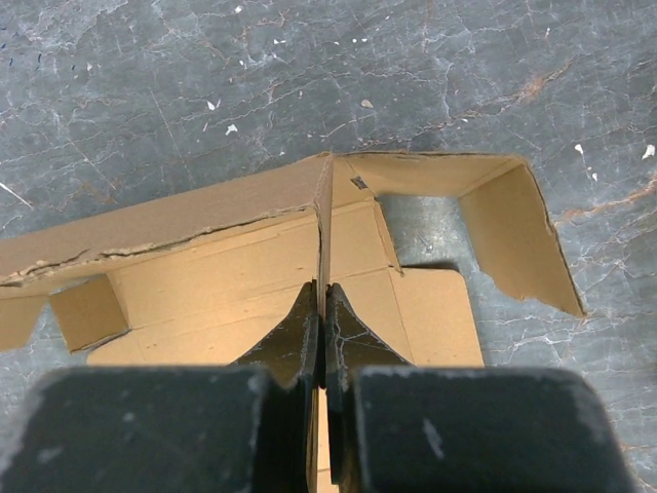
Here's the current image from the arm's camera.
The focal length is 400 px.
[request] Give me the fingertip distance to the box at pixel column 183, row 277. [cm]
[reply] About 25.0cm straight-line.
